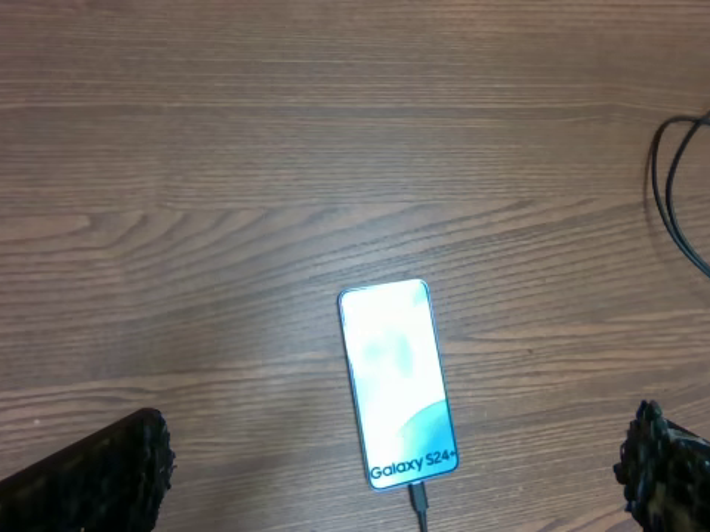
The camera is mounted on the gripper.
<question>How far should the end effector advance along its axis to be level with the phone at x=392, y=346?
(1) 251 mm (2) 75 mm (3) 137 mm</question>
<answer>(1) 251 mm</answer>
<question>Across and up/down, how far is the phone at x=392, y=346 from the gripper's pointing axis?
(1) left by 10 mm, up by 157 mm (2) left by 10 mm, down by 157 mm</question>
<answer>(2) left by 10 mm, down by 157 mm</answer>
